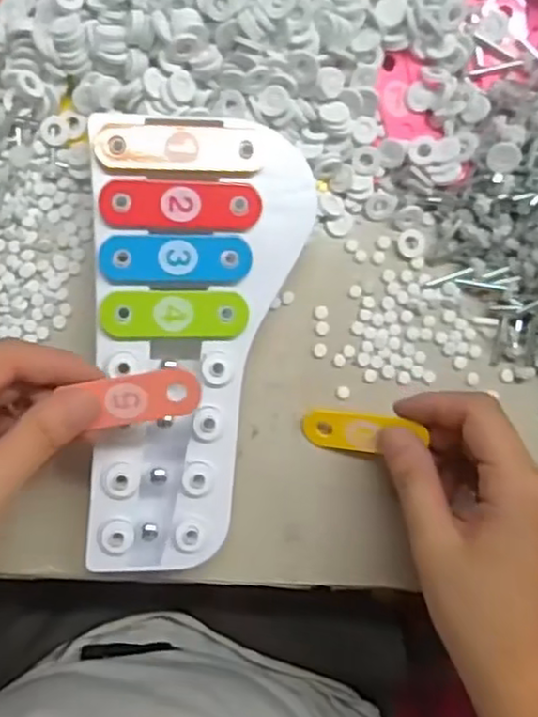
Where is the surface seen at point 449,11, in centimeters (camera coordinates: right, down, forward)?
(9.3, -18.2, 36.8)

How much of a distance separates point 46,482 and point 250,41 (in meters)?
0.254

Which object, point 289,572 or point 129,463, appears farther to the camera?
point 289,572

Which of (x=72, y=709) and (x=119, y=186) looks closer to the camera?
(x=119, y=186)

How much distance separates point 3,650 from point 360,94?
1.317 ft

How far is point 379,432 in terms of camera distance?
14.60 inches

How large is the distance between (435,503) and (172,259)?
173 mm

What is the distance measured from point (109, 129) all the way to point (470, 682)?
31.2 centimetres

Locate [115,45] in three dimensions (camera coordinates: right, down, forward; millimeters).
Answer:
(-79, -161, 338)

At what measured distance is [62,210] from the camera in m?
0.361

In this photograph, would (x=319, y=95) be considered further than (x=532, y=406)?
No

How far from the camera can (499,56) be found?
390 mm

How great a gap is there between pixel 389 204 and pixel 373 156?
2.8cm

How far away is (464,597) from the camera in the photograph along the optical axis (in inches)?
12.98

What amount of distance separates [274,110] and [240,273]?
92 mm

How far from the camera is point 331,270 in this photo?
0.394 m

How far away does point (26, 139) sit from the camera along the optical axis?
0.352 metres

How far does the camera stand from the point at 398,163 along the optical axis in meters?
0.388

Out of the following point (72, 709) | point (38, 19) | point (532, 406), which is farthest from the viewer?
point (532, 406)

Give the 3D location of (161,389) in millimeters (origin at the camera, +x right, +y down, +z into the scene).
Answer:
(-48, 13, 301)

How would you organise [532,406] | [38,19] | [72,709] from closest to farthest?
[38,19], [72,709], [532,406]

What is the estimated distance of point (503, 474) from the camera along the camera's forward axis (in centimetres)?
32.5

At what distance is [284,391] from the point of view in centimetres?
38.9
